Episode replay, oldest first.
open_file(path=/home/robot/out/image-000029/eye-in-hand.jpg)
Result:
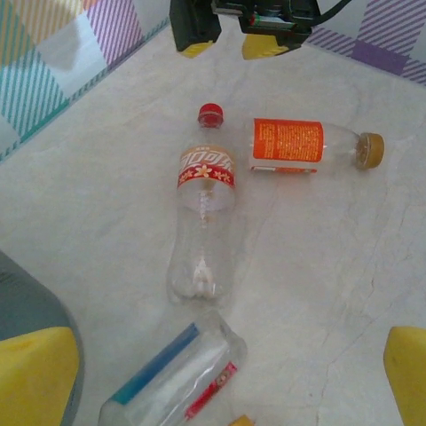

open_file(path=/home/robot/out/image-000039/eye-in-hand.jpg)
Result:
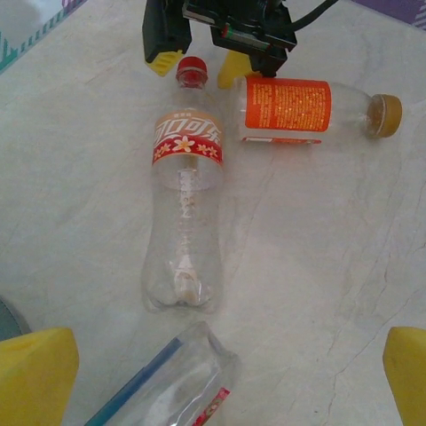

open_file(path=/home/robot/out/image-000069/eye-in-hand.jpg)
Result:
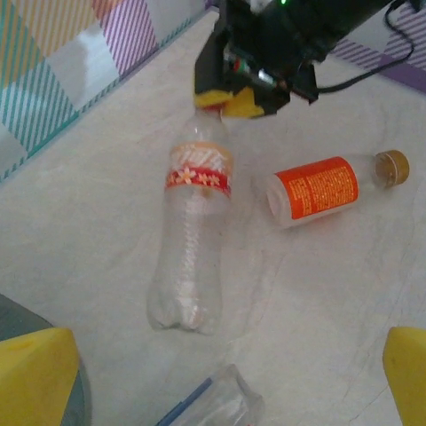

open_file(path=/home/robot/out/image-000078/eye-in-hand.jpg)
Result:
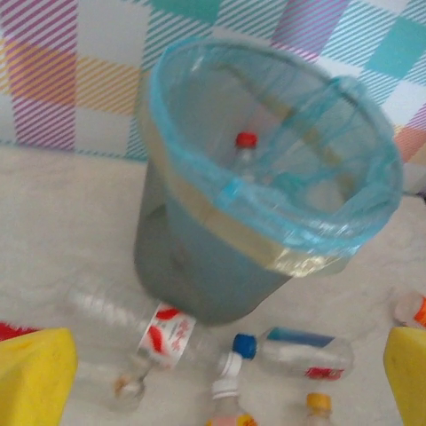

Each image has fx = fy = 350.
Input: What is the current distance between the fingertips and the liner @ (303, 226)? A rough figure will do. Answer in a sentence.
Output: Right now, the liner @ (303, 226) is 17 cm from the gripper tips.
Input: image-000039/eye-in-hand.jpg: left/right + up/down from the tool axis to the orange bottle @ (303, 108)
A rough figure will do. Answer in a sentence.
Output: For a straight-on approach to the orange bottle @ (303, 108), shift the end effector 7 cm to the right and 2 cm up.
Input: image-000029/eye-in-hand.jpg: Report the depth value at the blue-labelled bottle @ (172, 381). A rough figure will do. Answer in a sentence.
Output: The range from the camera to the blue-labelled bottle @ (172, 381) is 27 cm.
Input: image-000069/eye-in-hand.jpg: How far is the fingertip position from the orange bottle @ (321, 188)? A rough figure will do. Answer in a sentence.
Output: The Euclidean distance from the gripper fingertips to the orange bottle @ (321, 188) is 27 cm.
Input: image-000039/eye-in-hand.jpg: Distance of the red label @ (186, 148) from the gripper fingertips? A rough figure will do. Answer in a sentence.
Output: The gap between the jaw tips and the red label @ (186, 148) is about 21 cm.
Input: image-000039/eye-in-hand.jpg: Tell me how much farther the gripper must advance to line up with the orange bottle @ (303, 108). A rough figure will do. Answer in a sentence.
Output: Along where the gripper points, the separation between its tips and the orange bottle @ (303, 108) is 24 cm.
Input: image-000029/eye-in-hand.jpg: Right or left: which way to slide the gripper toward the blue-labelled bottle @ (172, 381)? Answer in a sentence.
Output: The lateral correction needed for the blue-labelled bottle @ (172, 381) is to the left.
